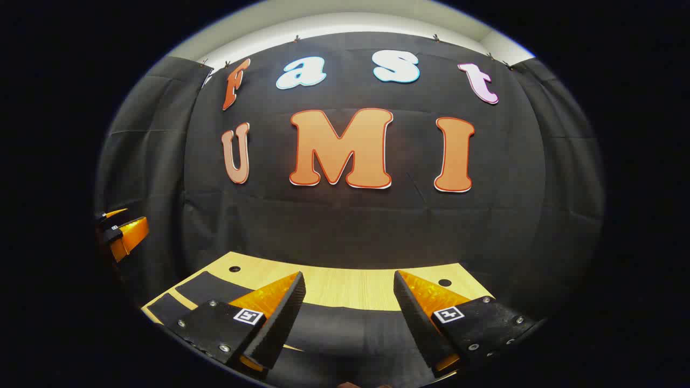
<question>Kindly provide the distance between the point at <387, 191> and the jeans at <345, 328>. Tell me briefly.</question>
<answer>About 51.8 cm apart.</answer>
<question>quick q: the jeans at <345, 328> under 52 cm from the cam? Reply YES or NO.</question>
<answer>YES</answer>
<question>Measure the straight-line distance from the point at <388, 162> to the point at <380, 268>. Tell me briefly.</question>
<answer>Straight line: 49.7 cm.</answer>
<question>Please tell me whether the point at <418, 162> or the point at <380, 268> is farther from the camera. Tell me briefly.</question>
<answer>The point at <380, 268>, by depth.</answer>
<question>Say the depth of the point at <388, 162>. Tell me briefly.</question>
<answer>The camera is 57.9 cm from the point at <388, 162>.</answer>
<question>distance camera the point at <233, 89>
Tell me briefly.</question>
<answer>The camera is 53.2 cm from the point at <233, 89>.</answer>
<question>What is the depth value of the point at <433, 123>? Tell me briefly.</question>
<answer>I'd say 52.4 cm.</answer>
